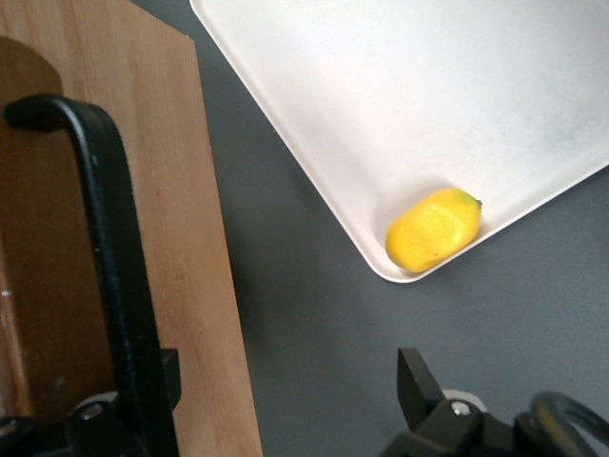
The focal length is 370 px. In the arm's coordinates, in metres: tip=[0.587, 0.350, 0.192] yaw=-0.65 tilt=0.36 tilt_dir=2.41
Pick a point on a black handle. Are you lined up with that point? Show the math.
Black handle: pixel (145, 408)
Going straight down, the gripper lands at: (376, 264)
Gap right in the image ≈ -0.020 m
Gap up in the image ≈ 0.005 m (measured parallel to the ground, though from here the point appears below the landing spot)
Image right, in the arm's axes = (cos(yaw), sin(yaw)) = (cos(-0.65), sin(-0.65)) = (0.796, -0.605)
Image up, in the arm's axes = (-sin(yaw), cos(yaw)) = (0.605, 0.796)
Move = gap right · image right + gap up · image up = -0.020 · (0.796, -0.605) + 0.005 · (0.605, 0.796) = (-0.013, 0.016) m
New position = tip + move = (0.587, 0.350) + (-0.013, 0.016) = (0.574, 0.366) m
Length of the move = √((-0.013)² + 0.016²) = 0.021 m
Lined up (within 0.02 m)? 0.021 ≥ 0.02, so no
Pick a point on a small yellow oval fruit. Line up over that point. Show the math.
Small yellow oval fruit: pixel (441, 224)
Going straight down, the gripper lands at: (376, 264)
Gap right in the image ≈ 0.057 m
Gap up in the image ≈ 0.042 m
Image right, in the arm's axes = (cos(yaw), sin(yaw)) = (cos(-0.65), sin(-0.65)) = (0.796, -0.605)
Image up, in the arm's axes = (-sin(yaw), cos(yaw)) = (0.605, 0.796)
Move = gap right · image right + gap up · image up = 0.057 · (0.796, -0.605) + 0.042 · (0.605, 0.796) = (0.071, -0.001) m
New position = tip + move = (0.587, 0.350) + (0.071, -0.001) = (0.658, 0.349) m
Length of the move = √(0.071² + (-0.001)²) = 0.071 m
Lined up to begin with (within 0.02 m)? 0.071 ≥ 0.02, so no
